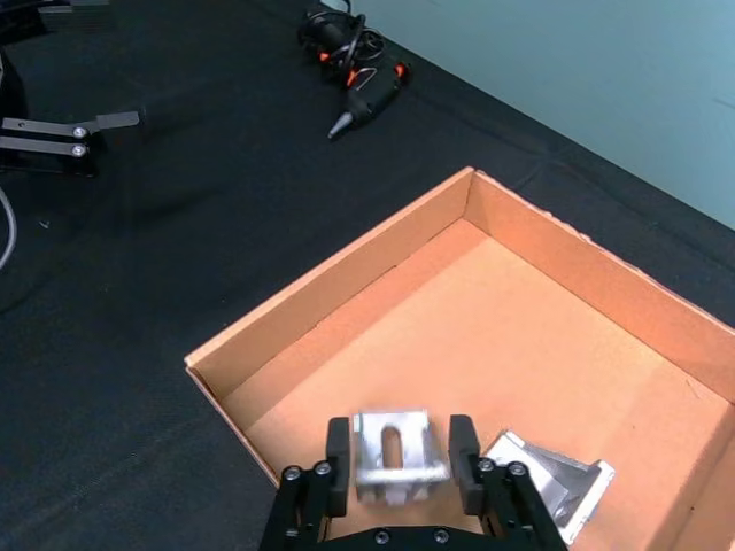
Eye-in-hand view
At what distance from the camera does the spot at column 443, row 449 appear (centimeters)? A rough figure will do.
22 cm
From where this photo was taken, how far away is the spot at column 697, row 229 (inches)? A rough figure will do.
12 in
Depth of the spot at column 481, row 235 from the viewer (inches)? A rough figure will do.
12 in
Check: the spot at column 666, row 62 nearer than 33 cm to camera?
no
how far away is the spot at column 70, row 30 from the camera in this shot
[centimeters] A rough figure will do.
24 cm
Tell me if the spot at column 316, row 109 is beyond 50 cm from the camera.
no
